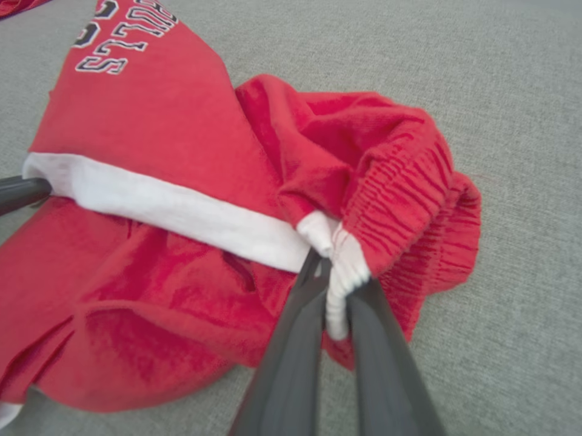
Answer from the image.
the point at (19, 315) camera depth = 0.132 m.
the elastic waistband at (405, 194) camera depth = 0.076 m.
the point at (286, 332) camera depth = 0.066 m.
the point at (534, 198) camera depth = 0.122 m.
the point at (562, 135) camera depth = 0.135 m.
